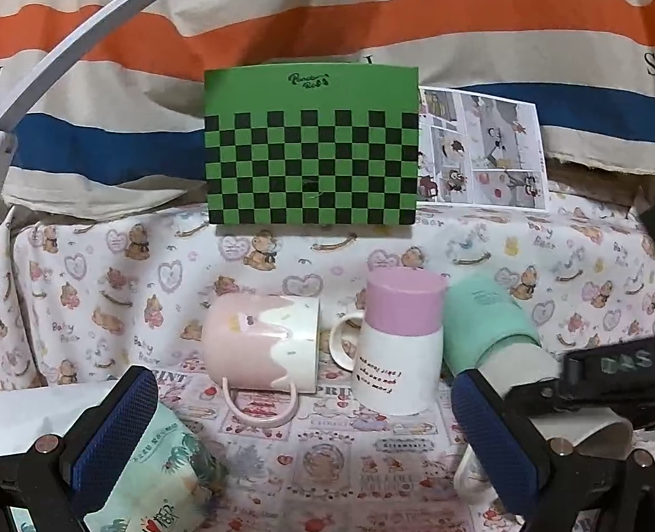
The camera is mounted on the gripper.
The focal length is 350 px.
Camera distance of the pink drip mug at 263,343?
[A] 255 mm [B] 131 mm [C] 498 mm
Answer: [A] 255 mm
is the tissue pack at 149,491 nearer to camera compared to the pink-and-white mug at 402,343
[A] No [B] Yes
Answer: [B] Yes
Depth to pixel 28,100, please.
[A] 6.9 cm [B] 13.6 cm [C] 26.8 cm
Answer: [B] 13.6 cm
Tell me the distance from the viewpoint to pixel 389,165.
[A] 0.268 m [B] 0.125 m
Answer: [A] 0.268 m
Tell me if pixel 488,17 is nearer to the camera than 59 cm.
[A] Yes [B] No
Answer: [A] Yes
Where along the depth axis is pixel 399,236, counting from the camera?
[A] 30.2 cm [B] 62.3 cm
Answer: [A] 30.2 cm
